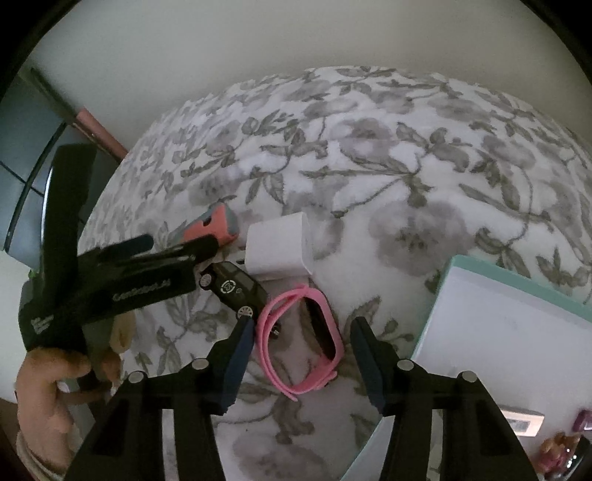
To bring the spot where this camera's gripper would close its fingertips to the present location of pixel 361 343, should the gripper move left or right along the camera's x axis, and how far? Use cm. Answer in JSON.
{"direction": "right", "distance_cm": 2.6}

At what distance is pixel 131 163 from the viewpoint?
436 millimetres

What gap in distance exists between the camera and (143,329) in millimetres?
203

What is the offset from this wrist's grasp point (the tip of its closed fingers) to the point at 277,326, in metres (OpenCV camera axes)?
(-0.017, 0.009, 0.022)

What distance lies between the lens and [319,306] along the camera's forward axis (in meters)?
0.135

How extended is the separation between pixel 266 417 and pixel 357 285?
0.114 metres

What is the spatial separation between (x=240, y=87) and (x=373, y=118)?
325 millimetres

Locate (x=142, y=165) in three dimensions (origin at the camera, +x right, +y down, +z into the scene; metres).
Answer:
(-0.352, -0.213, 0.386)

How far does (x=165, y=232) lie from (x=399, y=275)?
253mm

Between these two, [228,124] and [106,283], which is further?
[228,124]

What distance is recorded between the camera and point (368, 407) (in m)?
0.116

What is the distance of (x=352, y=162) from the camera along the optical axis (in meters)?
0.179

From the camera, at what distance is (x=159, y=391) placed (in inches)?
2.35

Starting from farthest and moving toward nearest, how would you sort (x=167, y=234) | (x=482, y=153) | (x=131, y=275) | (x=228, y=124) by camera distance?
(x=228, y=124) > (x=167, y=234) > (x=482, y=153) > (x=131, y=275)

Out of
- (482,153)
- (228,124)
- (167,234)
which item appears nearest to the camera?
(482,153)

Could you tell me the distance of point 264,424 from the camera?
0.430 ft

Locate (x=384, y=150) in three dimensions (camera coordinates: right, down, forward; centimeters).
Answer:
(7.4, -9.8, 17.5)

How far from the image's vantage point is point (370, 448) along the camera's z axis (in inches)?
4.00

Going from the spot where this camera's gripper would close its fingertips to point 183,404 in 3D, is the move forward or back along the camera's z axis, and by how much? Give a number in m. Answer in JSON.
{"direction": "back", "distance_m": 0.077}

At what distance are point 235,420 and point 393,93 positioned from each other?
371 millimetres

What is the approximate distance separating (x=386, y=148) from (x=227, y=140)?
0.213 meters

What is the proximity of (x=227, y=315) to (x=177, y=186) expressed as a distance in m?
0.212

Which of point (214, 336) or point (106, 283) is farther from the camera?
point (214, 336)

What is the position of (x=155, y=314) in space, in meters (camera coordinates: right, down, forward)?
(-0.153, 0.057, 0.203)

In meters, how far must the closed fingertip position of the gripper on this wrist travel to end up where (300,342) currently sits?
0.025

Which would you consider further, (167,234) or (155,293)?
(167,234)

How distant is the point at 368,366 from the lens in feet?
0.267
